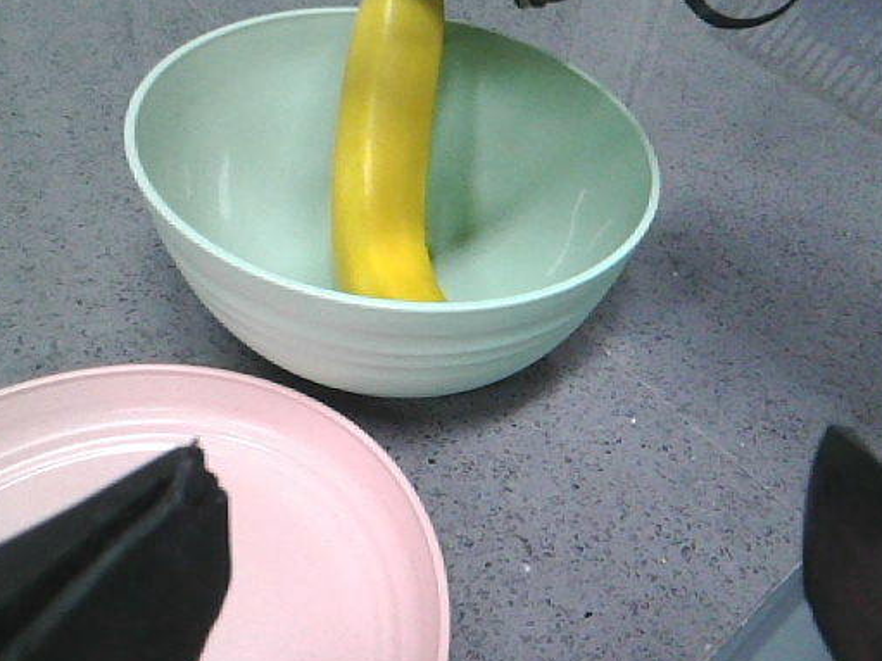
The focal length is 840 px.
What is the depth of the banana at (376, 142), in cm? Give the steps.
Real size ≈ 3.8 cm
Edges: (336, 142), (430, 142)
Size in the image = 430 − 336 = 94 px
Depth = focal length × real size / size in the image = 840 × 3.8 / 94 = 34.0 cm
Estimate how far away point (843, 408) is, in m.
0.396
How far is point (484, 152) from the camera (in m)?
0.409
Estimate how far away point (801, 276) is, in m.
0.464
